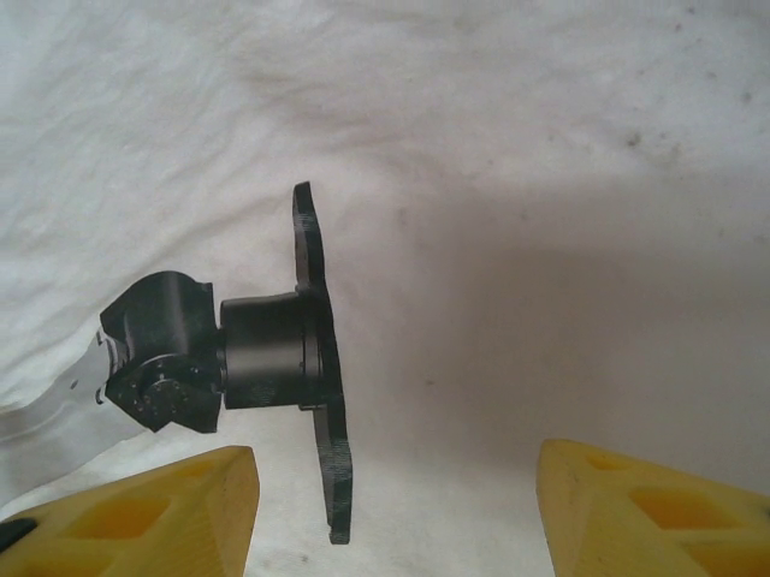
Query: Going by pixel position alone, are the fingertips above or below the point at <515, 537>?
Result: Above
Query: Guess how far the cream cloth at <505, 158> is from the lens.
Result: 0.155 m
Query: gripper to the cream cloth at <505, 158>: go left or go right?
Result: Right
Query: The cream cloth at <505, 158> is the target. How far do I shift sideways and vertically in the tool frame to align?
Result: 0.037 m right / 0.043 m up
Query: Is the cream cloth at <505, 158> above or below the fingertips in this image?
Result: Above
